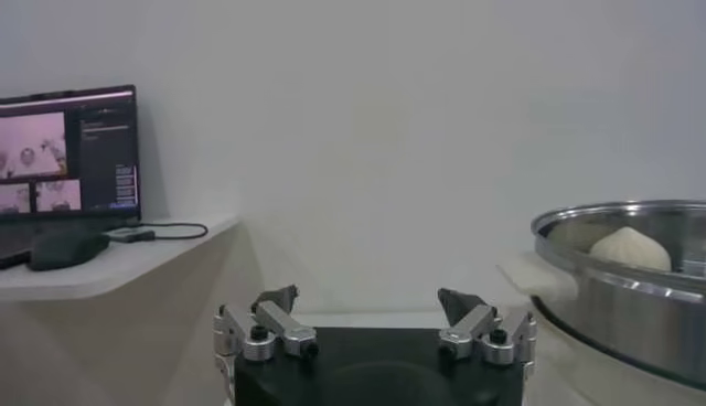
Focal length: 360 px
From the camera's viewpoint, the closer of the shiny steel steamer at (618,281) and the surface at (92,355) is the shiny steel steamer at (618,281).
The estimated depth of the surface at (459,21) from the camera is 61 centimeters.
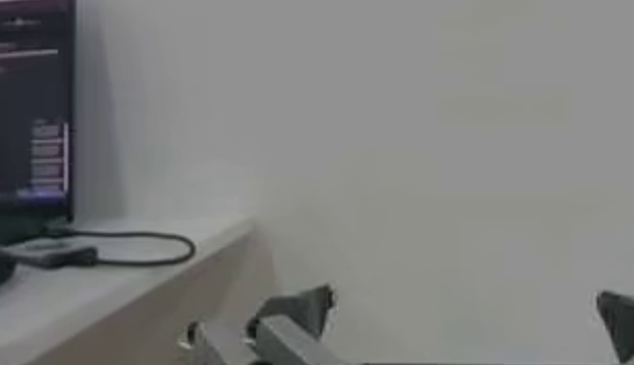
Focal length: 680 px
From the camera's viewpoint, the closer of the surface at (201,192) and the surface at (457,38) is the surface at (457,38).
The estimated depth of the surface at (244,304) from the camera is 76 centimeters.
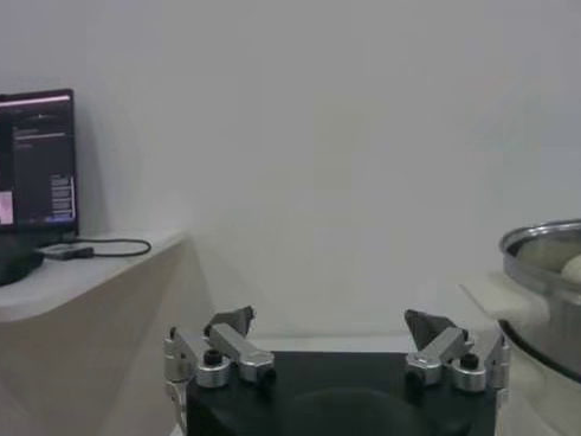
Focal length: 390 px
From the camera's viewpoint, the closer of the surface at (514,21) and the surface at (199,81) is the surface at (514,21).
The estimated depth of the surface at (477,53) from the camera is 59 centimeters.
